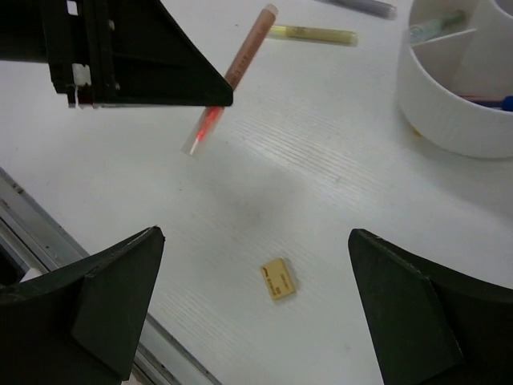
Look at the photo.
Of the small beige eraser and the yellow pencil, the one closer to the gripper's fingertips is the small beige eraser.
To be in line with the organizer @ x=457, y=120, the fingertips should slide 14.4 cm right.
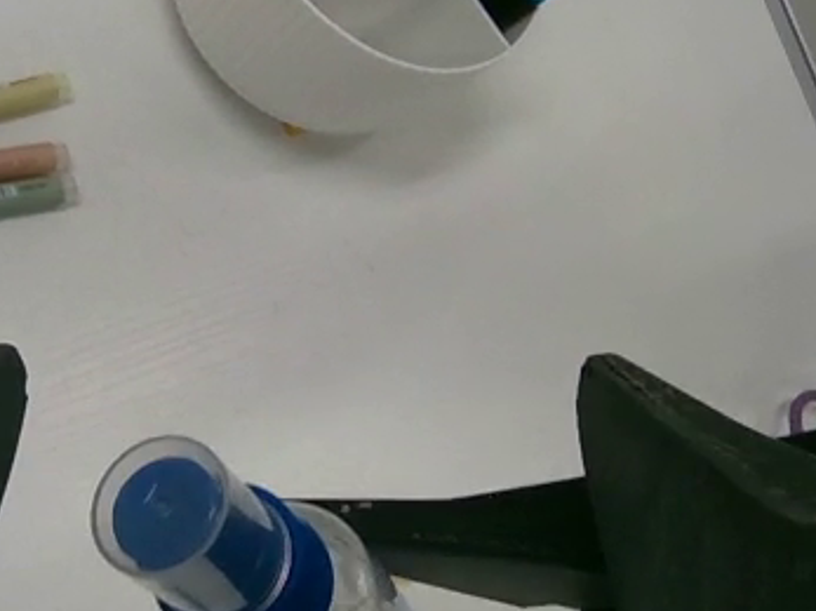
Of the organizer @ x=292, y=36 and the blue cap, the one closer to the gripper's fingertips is the blue cap.
